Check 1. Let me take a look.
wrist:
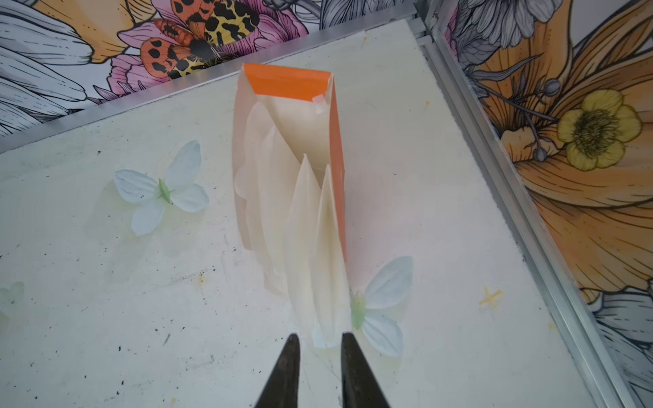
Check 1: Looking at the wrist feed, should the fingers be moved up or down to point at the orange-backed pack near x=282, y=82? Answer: Move the hand up.
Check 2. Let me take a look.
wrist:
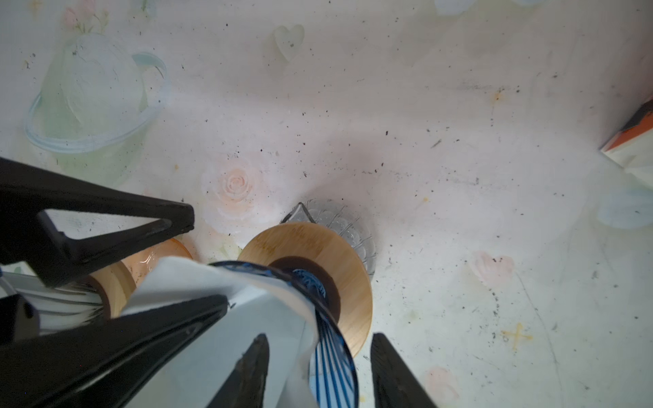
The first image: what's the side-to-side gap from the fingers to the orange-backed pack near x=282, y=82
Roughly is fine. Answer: Around 0.02 m left.
